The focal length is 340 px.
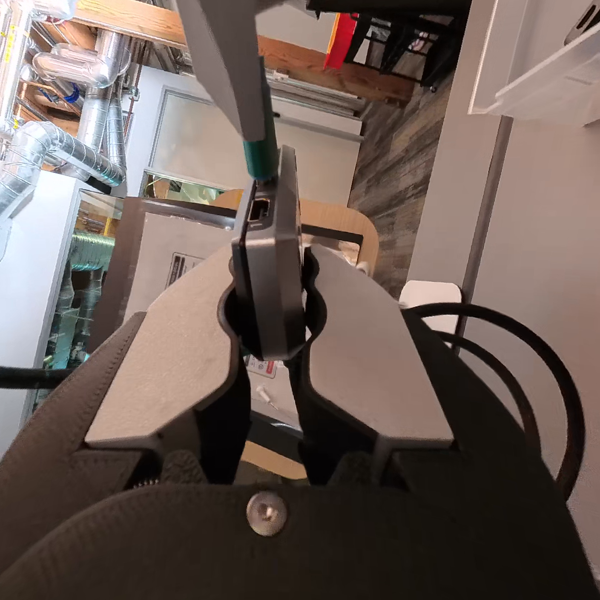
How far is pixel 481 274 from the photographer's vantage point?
41.6 centimetres

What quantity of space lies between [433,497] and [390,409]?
0.053ft

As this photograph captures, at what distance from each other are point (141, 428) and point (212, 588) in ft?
0.098

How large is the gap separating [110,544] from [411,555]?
4.1 centimetres

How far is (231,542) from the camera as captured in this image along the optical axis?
0.049 m

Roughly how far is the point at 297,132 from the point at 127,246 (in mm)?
3954

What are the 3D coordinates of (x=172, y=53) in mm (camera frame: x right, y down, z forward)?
(-1508, -2907, 3690)

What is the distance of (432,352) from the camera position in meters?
0.085

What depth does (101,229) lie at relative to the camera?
4.037 meters

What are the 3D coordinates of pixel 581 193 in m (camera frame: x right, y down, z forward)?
(0.242, -0.096, 0.309)

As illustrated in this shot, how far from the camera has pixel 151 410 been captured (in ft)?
0.224

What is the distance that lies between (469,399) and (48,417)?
8.5 cm

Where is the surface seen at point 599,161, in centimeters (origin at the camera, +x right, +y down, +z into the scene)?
(25.0, -12.0, 29.9)

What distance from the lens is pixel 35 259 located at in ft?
7.977

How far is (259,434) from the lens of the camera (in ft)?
1.465

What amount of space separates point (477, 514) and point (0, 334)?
330.8 cm

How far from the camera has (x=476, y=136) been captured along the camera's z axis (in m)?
0.478

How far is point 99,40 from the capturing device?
2.632 meters
